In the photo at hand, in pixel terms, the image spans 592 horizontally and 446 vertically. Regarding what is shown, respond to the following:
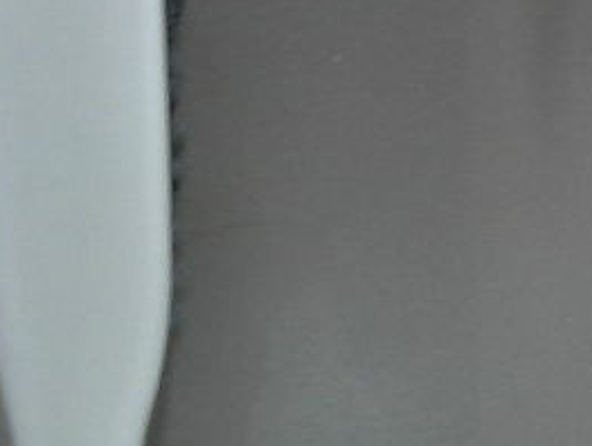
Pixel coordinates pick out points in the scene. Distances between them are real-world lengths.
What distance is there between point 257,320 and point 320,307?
0.02 metres

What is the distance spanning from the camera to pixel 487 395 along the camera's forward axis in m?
0.28

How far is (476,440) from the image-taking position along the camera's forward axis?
11.12 inches

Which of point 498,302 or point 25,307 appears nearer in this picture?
point 25,307

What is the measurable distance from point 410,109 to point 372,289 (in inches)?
1.89

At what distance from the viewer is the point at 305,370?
0.913ft

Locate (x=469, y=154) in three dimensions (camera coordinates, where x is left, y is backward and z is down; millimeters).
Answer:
(-45, -268, -18)

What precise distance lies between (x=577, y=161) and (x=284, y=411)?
0.330ft

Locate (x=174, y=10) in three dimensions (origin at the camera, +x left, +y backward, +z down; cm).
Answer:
(3.1, -26.0, -5.3)

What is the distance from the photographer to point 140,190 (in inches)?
9.75

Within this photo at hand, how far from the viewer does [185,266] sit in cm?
27.3

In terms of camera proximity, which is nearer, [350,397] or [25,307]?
[25,307]

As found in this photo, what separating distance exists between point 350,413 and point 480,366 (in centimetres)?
3.6

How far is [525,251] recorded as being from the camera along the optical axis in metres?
0.27

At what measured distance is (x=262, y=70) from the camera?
10.38 inches

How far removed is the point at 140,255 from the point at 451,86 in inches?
3.47

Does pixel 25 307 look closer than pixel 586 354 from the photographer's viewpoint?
Yes

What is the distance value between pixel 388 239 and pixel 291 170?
31 mm

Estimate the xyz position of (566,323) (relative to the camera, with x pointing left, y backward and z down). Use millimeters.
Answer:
(-72, -277, 27)

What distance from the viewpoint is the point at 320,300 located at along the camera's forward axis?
275 millimetres

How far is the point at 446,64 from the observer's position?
264mm
